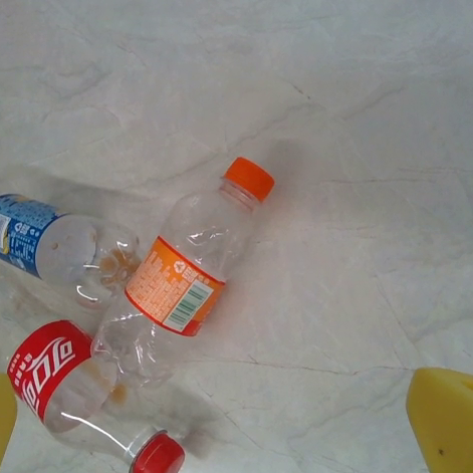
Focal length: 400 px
Sweeping your eyes across the image from left to right, which do you reach first, the red cap at [160, 459] or the blue-capped bottle at [83, 253]?
The blue-capped bottle.
If the camera swivels sideways, in which direction, right or left, is the red cap at [160, 459] lost before it is ever centred?
Right.
In a horizontally flipped copy of this photo, is the blue-capped bottle at [83, 253] to the right or left of the orange cap at [244, 173]?
Right.
A horizontal line sweeps up the photo from the bottom edge. Which of the red cap at [160, 459] or the orange cap at [244, 173] does it touch first?
The red cap.
